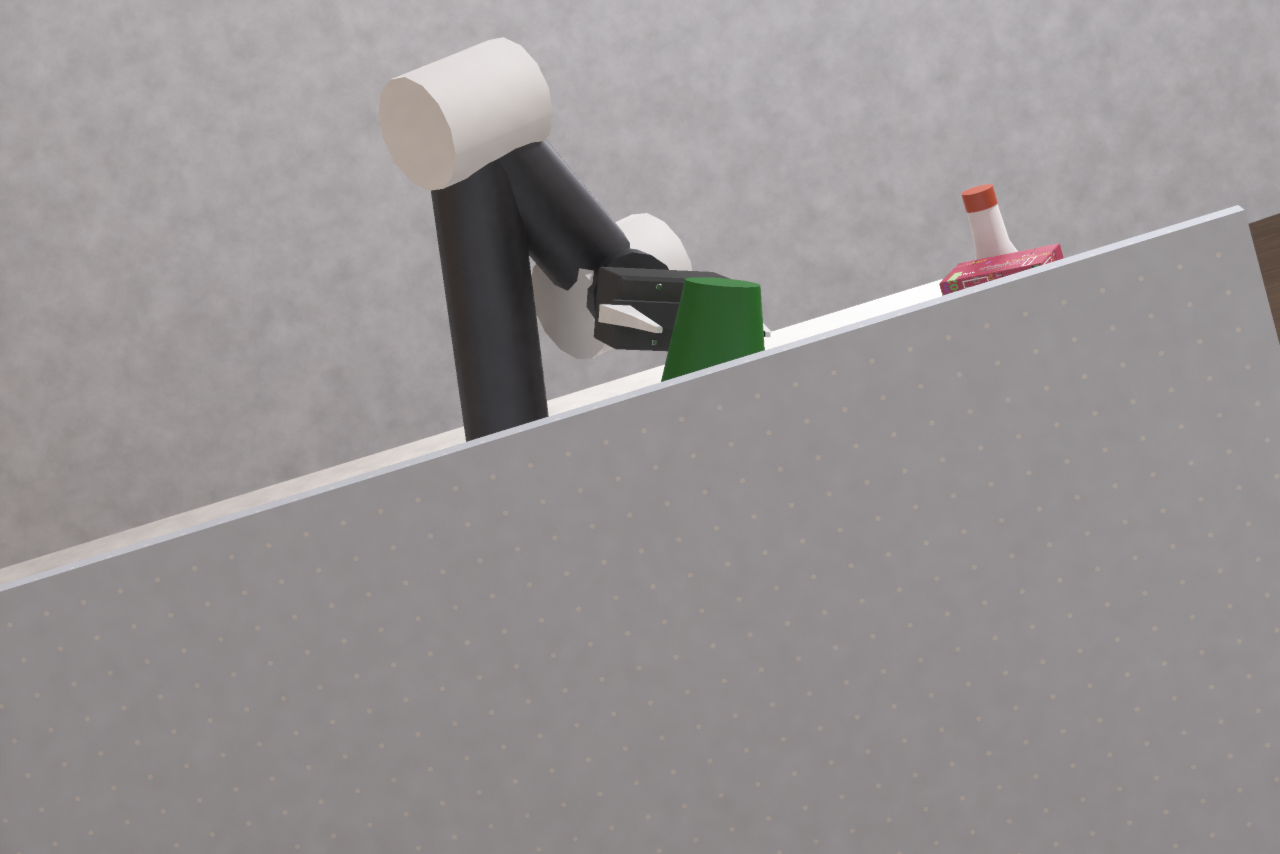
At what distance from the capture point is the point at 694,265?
17.963ft

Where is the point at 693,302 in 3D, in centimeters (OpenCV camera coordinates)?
(4.0, -9.2, 204.0)

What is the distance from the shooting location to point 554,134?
5.380 m

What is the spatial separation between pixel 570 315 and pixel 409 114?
9.55 inches

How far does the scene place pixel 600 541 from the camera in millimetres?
1991

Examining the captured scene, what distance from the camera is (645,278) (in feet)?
7.064

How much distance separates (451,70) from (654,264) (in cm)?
24.3

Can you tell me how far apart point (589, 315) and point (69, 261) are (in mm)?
3193

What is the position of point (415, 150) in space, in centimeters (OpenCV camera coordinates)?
(-17.8, -21.9, 218.2)

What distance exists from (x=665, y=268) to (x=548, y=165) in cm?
13.5

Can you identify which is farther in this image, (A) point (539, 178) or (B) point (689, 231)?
(B) point (689, 231)

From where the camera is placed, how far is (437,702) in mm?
2020

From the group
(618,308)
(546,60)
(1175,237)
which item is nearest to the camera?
(1175,237)

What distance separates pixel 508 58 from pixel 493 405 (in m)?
0.293

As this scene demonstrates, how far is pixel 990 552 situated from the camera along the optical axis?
199.8cm

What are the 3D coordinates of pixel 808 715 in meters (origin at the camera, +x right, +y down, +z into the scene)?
(0.124, 0.213, 2.027)

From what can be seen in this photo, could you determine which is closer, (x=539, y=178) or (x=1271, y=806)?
(x=1271, y=806)

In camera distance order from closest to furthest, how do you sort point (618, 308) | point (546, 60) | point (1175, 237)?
1. point (1175, 237)
2. point (618, 308)
3. point (546, 60)

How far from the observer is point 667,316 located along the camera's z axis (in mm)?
2155

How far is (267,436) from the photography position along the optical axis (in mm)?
5422

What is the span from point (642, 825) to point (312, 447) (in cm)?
346.4

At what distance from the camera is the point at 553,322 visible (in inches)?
91.85
